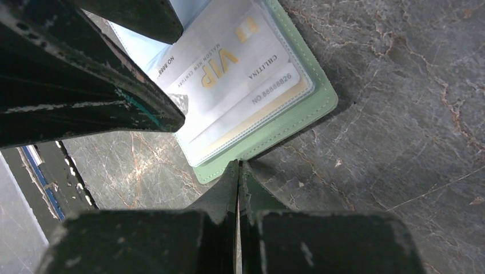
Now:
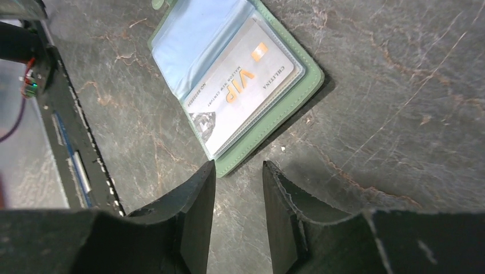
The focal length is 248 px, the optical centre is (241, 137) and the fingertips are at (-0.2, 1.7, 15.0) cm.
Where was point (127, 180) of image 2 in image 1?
[93, 164]
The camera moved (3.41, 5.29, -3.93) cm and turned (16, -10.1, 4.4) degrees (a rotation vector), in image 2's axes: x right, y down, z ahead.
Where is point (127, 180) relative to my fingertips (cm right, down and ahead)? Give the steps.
Same point in image 1: (93, 164)
Lens distortion: small
Corrected for the turn = (93, 164) rotated by (-16, 10.1, -4.4) degrees = (144, 243)
Parallax in y = 243 − 180 = 63 px
Pixels from centre = 243 − 137 = 106 px
Depth = (focal length × move down − pixels from centre × move ahead) ÷ parallax = (248 × 5.29 − 106 × (-3.93)) ÷ 63 = (1311.92 − (-416.58)) ÷ 63 = 1728.5 ÷ 63 = 27.4 cm
Right of the camera = (x − centre x) × depth ÷ focal length = (127 − 241) × 27.4 ÷ 248 = -12.6 cm
Down from the camera = (y − centre y) × depth ÷ focal length = (180 − 137) × 27.4 ÷ 248 = 4.8 cm
Offset = (right, down, depth) − fingertips = (-12.6, 4.8, 27.4) − (-0.2, 1.7, 15.0) = (-12.4, 3.1, 12.4) cm
Would closing now pinch that exact spot? no
